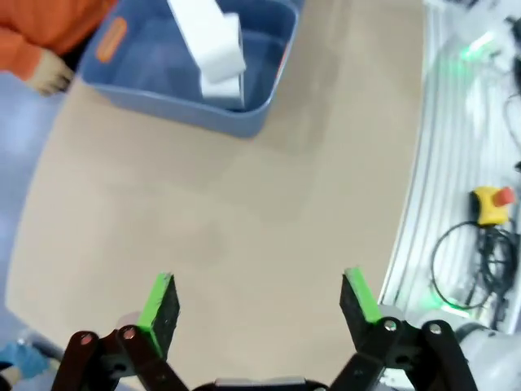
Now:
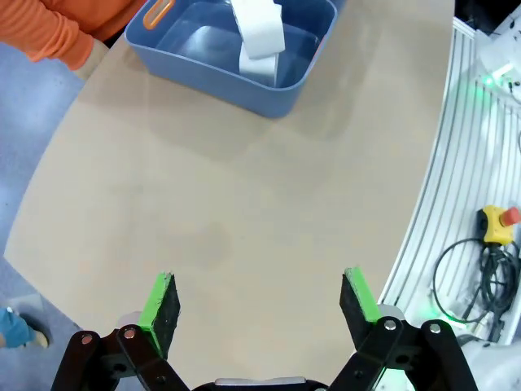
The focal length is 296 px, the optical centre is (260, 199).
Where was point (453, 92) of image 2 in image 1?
[432, 71]
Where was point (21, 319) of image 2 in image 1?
[34, 349]
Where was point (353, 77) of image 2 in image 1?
[325, 79]
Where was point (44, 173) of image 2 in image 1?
[28, 224]
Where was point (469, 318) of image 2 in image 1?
[471, 304]
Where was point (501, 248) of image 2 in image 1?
[498, 227]
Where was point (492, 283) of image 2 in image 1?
[491, 263]
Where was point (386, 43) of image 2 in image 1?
[356, 35]
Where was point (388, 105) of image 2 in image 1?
[365, 104]
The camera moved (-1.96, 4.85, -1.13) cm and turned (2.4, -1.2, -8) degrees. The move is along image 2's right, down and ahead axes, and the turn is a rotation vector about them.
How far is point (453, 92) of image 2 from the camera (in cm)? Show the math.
Match in image 1: (432, 71)
Lens distortion: too large to triangulate
Estimated depth ≈ 61.1 cm
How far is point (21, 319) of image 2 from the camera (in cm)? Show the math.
Match in image 1: (34, 349)
Lens distortion: too large to triangulate
Estimated depth ≈ 103.4 cm
